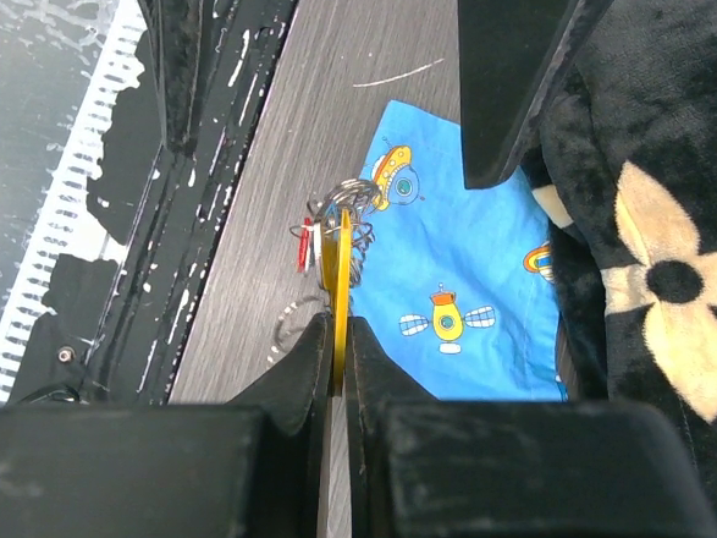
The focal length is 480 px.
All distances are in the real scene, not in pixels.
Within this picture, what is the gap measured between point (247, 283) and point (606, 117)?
26.6cm

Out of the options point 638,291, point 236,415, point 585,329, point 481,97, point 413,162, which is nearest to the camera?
point 236,415

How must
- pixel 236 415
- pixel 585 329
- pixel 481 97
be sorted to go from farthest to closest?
pixel 585 329, pixel 481 97, pixel 236 415

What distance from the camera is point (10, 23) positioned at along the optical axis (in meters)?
0.355

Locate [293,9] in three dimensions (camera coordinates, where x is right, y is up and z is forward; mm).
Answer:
(-53, 212, 388)

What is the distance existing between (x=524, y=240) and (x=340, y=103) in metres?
0.184

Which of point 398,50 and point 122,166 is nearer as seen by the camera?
point 122,166

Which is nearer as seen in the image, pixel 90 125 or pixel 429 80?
pixel 90 125

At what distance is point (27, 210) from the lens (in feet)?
1.128

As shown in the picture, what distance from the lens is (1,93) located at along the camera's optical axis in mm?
349

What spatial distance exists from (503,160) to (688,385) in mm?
221

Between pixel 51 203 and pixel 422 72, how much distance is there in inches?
12.02

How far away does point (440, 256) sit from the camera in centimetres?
36.7

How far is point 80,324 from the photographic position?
1.117ft

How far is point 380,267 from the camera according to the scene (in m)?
0.357

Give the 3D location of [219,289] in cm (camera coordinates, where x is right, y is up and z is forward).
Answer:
(-10.4, -1.5, 35.7)

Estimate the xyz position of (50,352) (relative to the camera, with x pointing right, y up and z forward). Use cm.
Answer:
(-22.1, -6.0, 33.6)

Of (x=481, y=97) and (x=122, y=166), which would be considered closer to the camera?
(x=481, y=97)

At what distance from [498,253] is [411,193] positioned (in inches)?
3.35

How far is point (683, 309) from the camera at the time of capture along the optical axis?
266mm

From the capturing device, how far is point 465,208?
385mm

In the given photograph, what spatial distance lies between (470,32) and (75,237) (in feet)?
1.071

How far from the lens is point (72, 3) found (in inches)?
14.29
